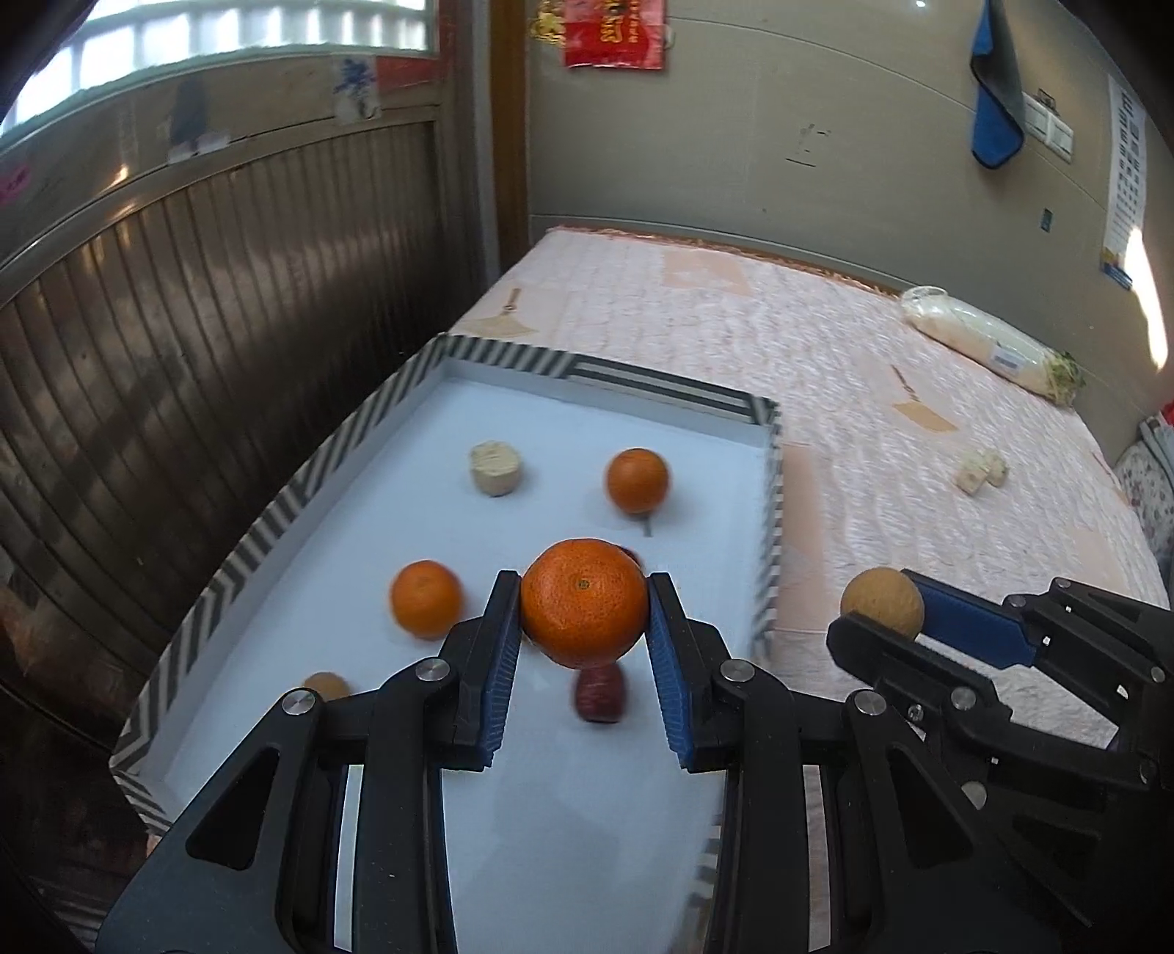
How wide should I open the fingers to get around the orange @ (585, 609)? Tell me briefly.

Just about 1.2 in.

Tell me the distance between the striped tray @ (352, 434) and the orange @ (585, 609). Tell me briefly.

Roughly 7.3 in.

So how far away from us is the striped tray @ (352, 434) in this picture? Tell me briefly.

It's about 8.9 in away.

